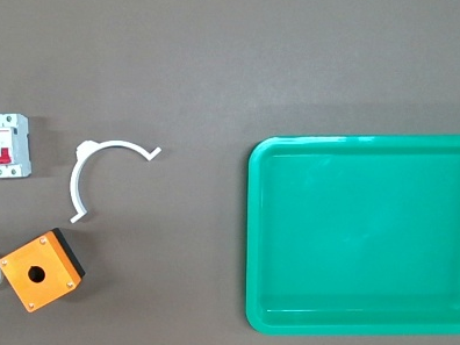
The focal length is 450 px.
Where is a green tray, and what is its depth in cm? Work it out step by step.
Position in the image: (374, 232)
Endpoints: (379, 136), (379, 333)
Apparent size = 333 − 136 = 197 px
Physical size ≈ 26.2 cm
Distance = focal length × physical size / apparent size = 450 × 26.2 / 197 = 59.8 cm
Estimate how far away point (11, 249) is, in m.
0.621
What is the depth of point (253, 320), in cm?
60.5
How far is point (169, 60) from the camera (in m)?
0.572
